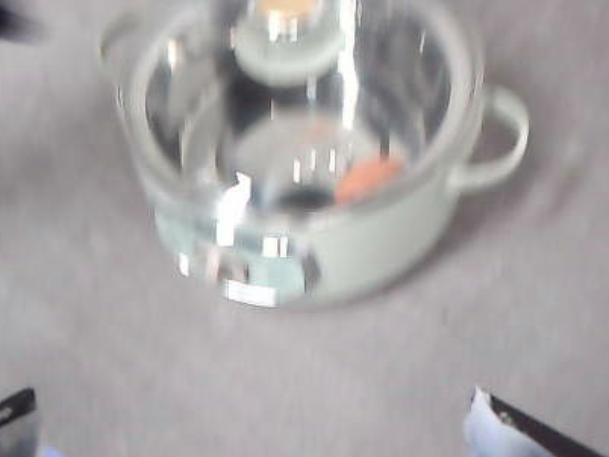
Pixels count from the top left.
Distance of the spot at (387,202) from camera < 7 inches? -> No.
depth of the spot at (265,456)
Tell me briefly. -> The camera is 18.3 inches from the spot at (265,456).
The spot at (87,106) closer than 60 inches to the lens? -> Yes.
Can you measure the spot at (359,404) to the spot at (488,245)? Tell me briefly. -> 6.3 inches
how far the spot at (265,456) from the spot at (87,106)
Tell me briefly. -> I get 14.2 inches.
